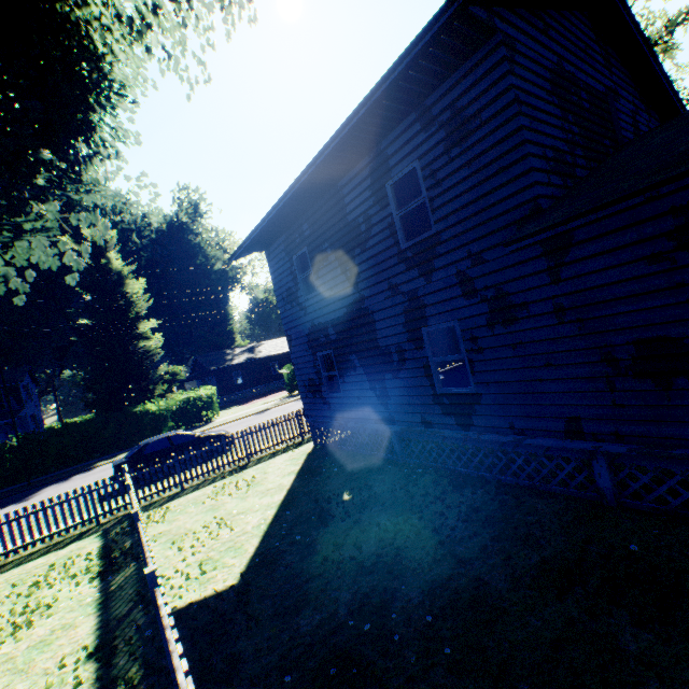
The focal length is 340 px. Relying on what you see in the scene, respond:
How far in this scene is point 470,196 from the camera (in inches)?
257

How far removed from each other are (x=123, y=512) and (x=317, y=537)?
820 centimetres

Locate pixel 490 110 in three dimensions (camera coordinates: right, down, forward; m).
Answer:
(2.52, -4.04, 5.95)

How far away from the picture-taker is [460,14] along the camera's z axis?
4.99 metres

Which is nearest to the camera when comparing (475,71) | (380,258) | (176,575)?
(475,71)

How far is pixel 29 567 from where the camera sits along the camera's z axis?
8898 millimetres

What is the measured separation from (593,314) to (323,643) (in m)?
6.02

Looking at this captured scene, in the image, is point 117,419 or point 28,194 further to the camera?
point 117,419

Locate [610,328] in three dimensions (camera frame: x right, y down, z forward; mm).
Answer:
(4018, -235, 5195)

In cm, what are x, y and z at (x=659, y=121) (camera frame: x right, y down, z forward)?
(1044, -741, 1142)

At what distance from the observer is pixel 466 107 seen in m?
6.26

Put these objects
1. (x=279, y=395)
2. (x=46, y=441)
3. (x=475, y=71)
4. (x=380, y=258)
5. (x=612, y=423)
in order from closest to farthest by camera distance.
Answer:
(x=612, y=423)
(x=475, y=71)
(x=380, y=258)
(x=46, y=441)
(x=279, y=395)

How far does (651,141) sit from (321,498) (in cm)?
1013

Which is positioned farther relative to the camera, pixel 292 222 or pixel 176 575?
pixel 292 222

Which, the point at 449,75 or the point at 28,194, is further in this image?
the point at 28,194

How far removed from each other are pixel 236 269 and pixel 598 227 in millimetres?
52192

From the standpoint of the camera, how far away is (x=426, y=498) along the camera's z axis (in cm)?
738

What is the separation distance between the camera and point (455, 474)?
26.9 ft

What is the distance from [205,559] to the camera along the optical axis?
7098mm

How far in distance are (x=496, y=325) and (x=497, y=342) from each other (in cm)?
34

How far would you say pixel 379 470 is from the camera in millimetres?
9539

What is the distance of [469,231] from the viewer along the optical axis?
670 centimetres

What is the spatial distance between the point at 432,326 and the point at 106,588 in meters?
8.75
